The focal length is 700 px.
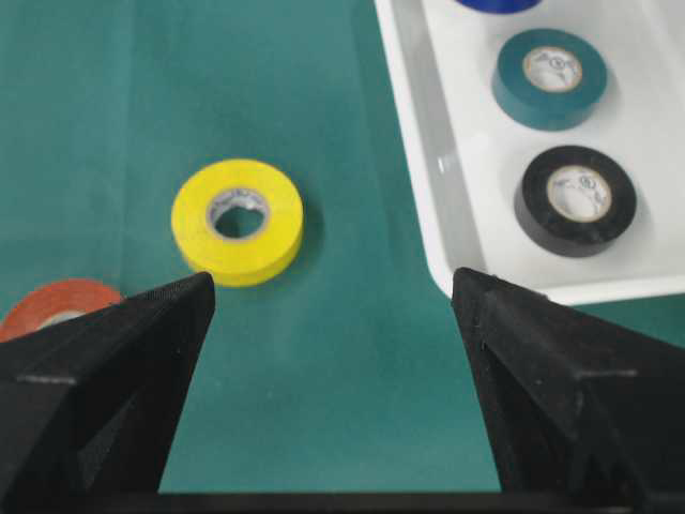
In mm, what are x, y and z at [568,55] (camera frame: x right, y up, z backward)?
(145, 135, -438)

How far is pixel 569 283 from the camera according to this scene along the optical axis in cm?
39.3

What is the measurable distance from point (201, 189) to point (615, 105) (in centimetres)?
27.0

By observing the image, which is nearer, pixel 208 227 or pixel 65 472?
pixel 65 472

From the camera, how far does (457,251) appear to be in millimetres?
400

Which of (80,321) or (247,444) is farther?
(247,444)

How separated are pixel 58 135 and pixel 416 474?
291 millimetres

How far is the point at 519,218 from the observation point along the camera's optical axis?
40.6cm

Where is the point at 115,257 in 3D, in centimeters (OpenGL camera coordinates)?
(-12.6, 0.6, -39.2)

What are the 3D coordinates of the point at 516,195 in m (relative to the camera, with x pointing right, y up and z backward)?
(0.105, 0.043, -0.409)

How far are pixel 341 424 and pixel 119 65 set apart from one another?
27.3 centimetres

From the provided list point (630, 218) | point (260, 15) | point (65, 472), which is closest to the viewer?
point (65, 472)

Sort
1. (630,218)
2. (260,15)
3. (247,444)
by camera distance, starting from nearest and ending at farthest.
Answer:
(247,444), (630,218), (260,15)

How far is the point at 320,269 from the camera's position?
0.39m

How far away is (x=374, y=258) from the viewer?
398 millimetres

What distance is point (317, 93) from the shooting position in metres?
0.45

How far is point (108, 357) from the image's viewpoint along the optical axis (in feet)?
0.33

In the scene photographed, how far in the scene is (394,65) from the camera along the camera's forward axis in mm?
412

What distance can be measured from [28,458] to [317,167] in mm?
353

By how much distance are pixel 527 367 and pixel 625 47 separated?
433 mm

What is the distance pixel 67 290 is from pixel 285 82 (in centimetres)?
19.0

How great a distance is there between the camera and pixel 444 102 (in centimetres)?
44.7
